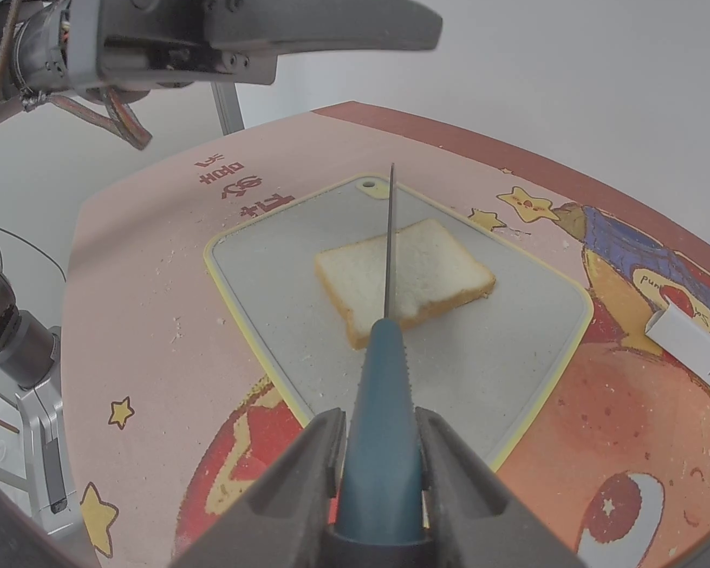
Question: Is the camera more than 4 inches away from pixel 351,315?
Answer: yes

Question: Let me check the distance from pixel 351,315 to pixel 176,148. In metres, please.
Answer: 0.640 metres

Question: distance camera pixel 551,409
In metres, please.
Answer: 0.120 metres

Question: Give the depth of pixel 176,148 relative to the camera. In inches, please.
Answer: 21.0 inches

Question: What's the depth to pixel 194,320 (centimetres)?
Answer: 17.9 centimetres

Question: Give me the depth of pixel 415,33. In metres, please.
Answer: 0.060 metres

